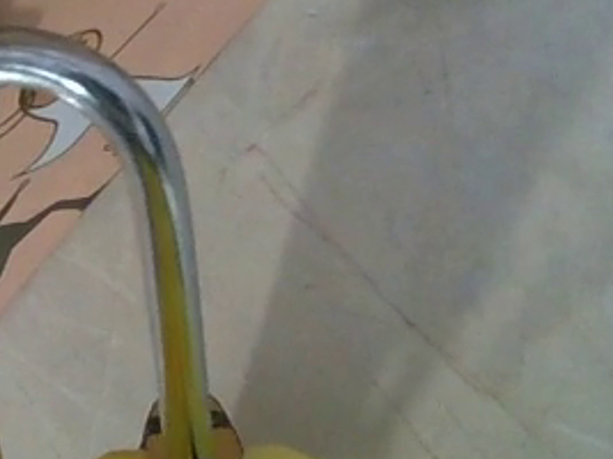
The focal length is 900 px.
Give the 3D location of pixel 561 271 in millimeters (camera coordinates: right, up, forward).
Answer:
(28, -5, 106)

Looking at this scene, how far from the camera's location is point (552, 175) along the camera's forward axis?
0.345 feet

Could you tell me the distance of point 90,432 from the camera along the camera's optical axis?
0.425ft

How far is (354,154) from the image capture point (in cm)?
11.3

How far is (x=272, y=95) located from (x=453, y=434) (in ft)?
0.154

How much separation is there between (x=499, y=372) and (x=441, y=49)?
0.038 metres

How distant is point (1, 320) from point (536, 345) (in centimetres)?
7.7

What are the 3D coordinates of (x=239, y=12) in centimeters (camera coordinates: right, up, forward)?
(-0.8, 2.7, 11.0)

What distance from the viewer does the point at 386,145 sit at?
111 millimetres

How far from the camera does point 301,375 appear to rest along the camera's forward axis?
0.386 feet

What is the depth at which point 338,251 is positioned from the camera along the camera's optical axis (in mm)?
115

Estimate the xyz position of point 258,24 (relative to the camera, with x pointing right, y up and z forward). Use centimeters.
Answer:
(-0.6, 2.7, 11.5)

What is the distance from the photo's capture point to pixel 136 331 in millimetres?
125

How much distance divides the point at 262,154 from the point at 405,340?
0.029 metres

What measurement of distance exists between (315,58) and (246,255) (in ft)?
0.089

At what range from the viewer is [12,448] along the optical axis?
135 millimetres

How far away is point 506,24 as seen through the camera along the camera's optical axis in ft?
0.346

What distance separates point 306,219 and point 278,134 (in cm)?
1.1
